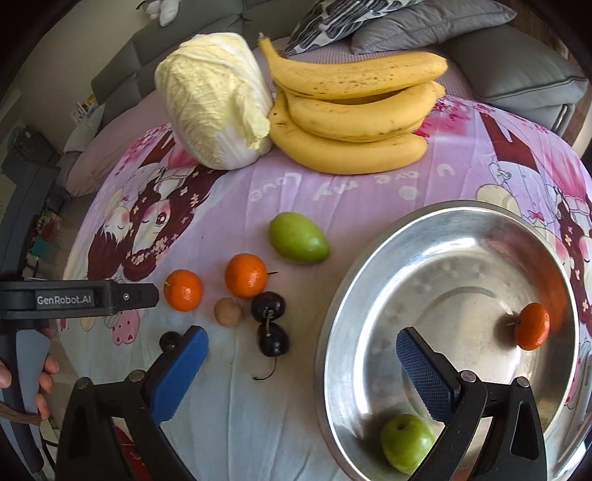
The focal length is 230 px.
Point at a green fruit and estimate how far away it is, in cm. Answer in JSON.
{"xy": [296, 239], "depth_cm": 17.2}
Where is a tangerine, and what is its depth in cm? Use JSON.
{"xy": [184, 289], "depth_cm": 18.5}
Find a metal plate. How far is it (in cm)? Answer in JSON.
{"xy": [451, 271], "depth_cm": 15.6}
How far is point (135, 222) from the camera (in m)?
0.29
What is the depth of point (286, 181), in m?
0.23
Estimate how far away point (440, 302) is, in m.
0.15
